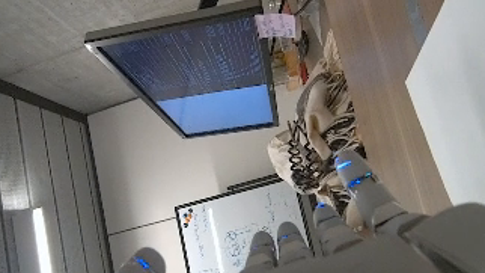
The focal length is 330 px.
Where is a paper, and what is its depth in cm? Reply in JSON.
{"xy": [276, 23], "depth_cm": 66.1}
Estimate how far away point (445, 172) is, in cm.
26.3
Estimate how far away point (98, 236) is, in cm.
240.1
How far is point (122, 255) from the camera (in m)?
2.457
